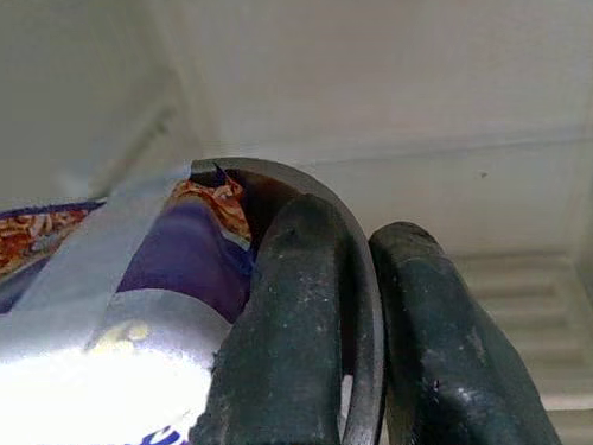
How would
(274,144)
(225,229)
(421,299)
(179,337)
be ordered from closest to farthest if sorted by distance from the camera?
1. (421,299)
2. (179,337)
3. (225,229)
4. (274,144)

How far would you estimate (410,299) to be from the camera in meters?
0.068

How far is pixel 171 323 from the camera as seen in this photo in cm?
8.8

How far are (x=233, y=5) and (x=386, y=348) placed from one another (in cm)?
32.0

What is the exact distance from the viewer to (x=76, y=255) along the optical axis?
11.4 centimetres

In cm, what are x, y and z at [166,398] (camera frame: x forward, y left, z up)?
(8.4, 2.2, -3.0)

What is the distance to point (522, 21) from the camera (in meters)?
0.316

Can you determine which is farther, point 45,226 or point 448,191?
point 448,191

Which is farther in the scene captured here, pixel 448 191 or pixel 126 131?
pixel 448 191

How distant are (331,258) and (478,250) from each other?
0.401m

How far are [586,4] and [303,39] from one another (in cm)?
19.2

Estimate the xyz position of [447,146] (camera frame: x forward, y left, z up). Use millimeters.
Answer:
(377, -121, 61)

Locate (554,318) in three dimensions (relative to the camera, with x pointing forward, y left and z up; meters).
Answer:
(0.406, -0.223, -0.083)

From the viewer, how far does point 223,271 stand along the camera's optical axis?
0.341 feet

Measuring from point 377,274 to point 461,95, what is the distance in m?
0.310

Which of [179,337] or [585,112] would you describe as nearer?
[179,337]

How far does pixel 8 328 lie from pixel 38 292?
0.034 feet

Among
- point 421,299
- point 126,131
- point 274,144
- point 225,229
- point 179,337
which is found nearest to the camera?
point 421,299

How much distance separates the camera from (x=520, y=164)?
377 mm

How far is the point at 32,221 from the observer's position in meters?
0.134

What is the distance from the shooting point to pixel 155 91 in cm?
36.0

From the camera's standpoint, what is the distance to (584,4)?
30.5 cm
